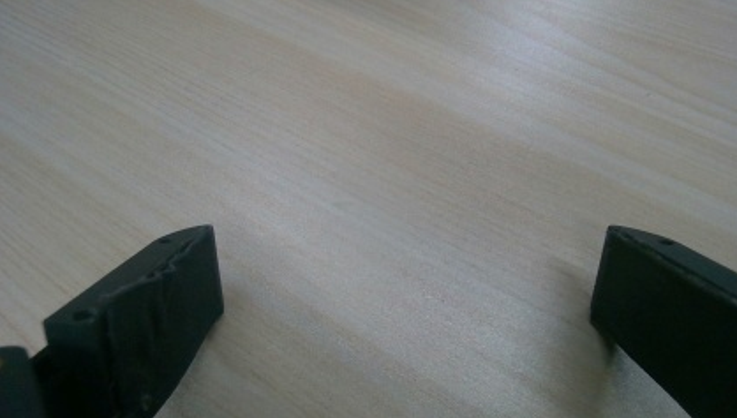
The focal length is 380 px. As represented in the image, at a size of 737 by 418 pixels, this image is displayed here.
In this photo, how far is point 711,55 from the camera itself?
140 millimetres

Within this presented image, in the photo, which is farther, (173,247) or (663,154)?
(663,154)

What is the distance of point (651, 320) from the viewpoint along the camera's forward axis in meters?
0.069

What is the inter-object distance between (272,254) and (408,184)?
0.045m

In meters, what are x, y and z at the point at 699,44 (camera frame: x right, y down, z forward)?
(0.124, -0.061, 0.142)

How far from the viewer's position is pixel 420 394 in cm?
9.2

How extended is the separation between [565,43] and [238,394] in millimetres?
159

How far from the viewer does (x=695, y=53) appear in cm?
14.0

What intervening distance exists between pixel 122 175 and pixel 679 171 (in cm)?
17.4

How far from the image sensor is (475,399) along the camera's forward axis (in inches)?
3.61

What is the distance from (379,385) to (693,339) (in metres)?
0.063

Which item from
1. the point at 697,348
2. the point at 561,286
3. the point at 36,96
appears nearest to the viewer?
the point at 697,348

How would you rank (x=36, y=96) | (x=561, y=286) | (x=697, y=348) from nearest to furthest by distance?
(x=697, y=348), (x=561, y=286), (x=36, y=96)

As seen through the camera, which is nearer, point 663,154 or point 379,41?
point 663,154

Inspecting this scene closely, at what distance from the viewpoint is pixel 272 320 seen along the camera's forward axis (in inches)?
3.94

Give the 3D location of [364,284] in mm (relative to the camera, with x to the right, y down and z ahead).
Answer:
(-1, 21, 104)

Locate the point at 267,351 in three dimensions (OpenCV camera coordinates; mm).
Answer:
(-26, 36, 97)

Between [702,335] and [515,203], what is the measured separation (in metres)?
0.059

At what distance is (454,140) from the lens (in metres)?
0.124

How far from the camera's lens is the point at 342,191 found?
0.117m

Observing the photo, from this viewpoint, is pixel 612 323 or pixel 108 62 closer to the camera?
pixel 612 323

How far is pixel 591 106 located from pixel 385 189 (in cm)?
7.8

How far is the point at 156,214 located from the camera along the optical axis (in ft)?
0.372
